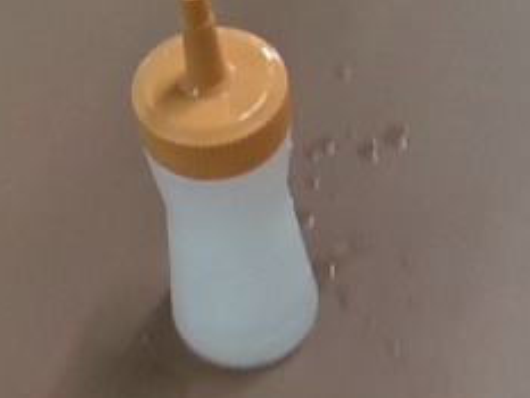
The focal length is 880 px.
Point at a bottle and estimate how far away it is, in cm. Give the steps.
Pixel: (208, 92)
Endpoints: (157, 182), (287, 164)
Span in pixels = √((287 - 157)² + (182 - 164)²) = 131 px
Actual span ≈ 4.7 cm
Depth = focal length × actual span / span in pixels = 880 × 4.7 / 131 = 31.6 cm
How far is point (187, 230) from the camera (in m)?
0.33
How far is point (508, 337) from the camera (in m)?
0.41
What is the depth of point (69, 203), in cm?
47.2
